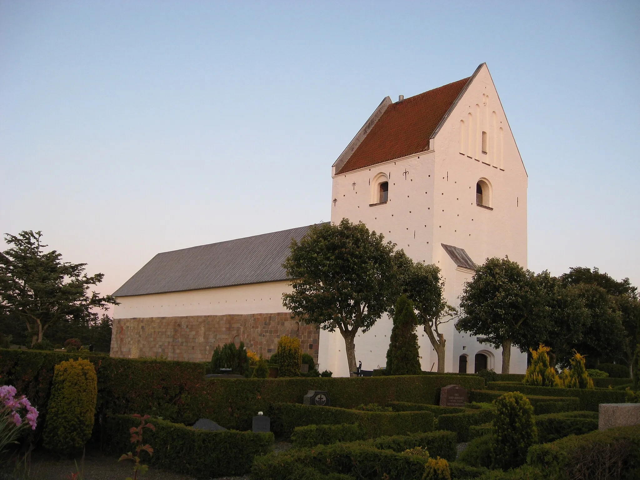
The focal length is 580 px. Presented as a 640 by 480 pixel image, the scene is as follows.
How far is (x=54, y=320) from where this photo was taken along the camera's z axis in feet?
95.6

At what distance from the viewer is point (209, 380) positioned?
11.1 metres

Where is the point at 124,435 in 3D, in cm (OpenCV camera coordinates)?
(-320, 320, 952)

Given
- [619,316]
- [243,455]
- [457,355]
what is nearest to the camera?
[243,455]

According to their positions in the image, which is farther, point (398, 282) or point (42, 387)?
point (398, 282)

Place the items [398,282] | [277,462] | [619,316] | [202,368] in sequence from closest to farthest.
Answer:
[277,462] < [202,368] < [398,282] < [619,316]

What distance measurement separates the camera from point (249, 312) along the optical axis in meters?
28.7

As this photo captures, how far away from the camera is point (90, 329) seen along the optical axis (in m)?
46.4

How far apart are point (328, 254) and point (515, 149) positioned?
14.1 metres

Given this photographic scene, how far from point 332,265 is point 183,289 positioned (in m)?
17.2

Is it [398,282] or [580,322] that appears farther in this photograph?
[580,322]

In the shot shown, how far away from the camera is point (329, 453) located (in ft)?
24.5

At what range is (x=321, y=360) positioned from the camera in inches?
989

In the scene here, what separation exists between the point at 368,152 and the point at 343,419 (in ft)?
61.3

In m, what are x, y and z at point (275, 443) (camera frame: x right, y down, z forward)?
(-0.86, 3.93, 11.23)

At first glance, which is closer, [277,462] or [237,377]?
[277,462]

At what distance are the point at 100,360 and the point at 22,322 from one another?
34.8m

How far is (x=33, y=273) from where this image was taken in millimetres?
29203

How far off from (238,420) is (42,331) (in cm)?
2068

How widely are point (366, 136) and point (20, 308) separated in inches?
746

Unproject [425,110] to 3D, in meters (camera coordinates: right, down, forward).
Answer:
(4.94, -6.05, 27.19)

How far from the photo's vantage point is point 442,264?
23.6m

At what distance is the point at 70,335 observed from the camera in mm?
42406
